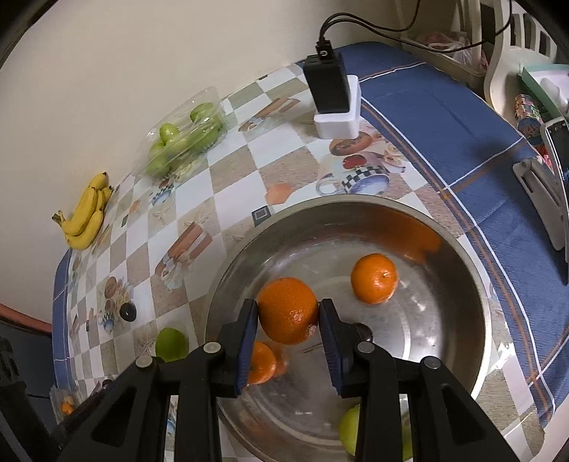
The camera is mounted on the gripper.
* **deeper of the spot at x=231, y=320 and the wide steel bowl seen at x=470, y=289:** The spot at x=231, y=320.
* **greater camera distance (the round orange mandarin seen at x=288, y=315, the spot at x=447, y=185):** The spot at x=447, y=185.
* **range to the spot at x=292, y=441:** 13 centimetres.
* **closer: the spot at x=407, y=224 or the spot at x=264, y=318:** The spot at x=264, y=318.
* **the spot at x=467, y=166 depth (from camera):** 18 centimetres.
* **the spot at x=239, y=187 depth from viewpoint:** 27 centimetres.
